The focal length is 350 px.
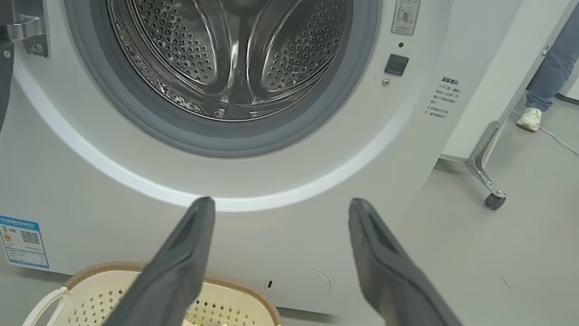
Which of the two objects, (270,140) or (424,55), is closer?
(424,55)

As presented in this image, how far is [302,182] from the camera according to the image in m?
0.497

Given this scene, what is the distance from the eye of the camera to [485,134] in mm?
1284

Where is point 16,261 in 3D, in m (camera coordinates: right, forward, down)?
(-0.458, 0.555, 0.165)

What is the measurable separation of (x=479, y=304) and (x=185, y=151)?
2.532 ft

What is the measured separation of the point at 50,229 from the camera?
515mm

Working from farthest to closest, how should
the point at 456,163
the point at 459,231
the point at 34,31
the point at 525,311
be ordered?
the point at 456,163
the point at 459,231
the point at 525,311
the point at 34,31

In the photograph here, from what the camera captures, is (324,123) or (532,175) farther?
(532,175)

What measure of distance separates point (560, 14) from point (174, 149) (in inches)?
47.36

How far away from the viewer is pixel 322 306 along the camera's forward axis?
634mm

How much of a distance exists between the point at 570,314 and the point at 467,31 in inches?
34.91

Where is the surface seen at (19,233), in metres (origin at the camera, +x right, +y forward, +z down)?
(-0.422, 0.520, 0.111)

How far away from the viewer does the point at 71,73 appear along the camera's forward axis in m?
0.412

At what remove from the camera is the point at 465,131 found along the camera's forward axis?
1.259 m

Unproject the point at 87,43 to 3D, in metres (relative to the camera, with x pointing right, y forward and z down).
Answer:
(-0.230, 0.393, -0.136)

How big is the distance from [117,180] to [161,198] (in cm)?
6.2

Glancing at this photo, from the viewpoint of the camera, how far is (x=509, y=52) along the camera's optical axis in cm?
110.8

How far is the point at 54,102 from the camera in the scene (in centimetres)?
42.8

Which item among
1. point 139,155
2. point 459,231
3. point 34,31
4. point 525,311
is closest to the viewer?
point 34,31

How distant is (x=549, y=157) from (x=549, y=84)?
59.4 centimetres

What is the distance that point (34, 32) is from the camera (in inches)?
14.78

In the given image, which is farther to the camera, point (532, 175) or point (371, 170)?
point (532, 175)

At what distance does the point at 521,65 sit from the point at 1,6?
132.5 cm
